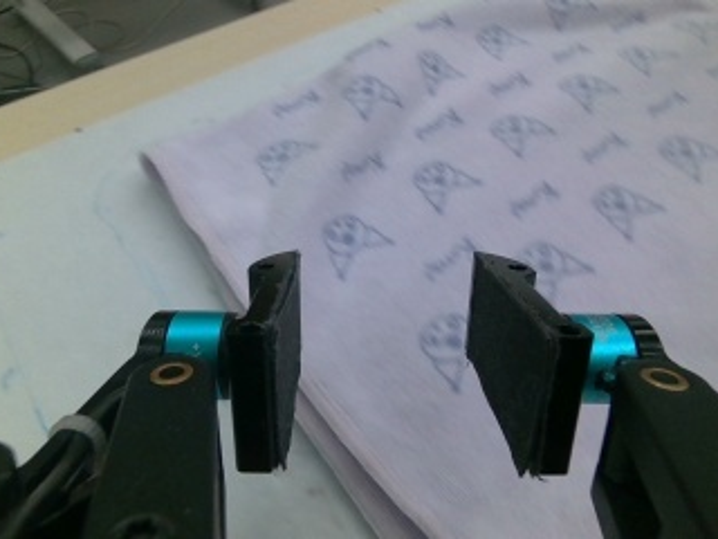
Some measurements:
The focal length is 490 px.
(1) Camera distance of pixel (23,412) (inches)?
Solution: 6.3 in
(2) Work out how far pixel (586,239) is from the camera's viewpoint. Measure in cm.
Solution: 21.4 cm
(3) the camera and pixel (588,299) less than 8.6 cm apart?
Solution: nope
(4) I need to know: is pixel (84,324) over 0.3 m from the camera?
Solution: nope
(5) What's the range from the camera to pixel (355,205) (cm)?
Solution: 21.9 cm
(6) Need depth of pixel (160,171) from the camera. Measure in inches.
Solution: 8.9 in
